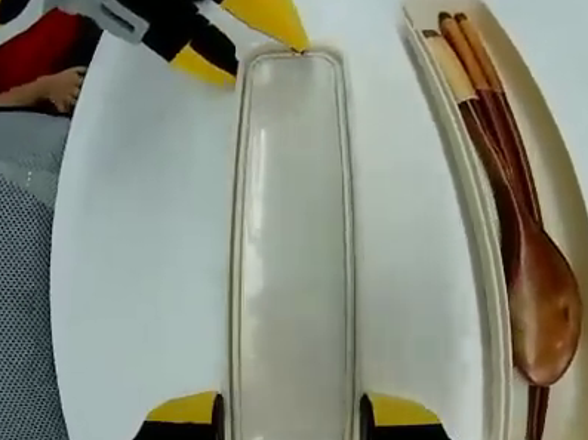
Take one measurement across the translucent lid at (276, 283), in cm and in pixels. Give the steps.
Actual span ≈ 5.5 cm
Opposite edges: (231, 283), (354, 283)
Span in pixels = 354 − 231 = 123 px
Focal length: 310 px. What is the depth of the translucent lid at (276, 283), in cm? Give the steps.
Distance = focal length × actual span ÷ span in pixels = 310 × 5.5 ÷ 123 = 13.9 cm
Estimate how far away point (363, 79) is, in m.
0.138
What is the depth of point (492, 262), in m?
0.095
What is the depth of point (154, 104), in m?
0.180
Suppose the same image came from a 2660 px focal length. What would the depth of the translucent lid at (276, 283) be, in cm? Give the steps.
Distance = focal length × actual span ÷ span in pixels = 2660 × 5.5 ÷ 123 = 118.9 cm
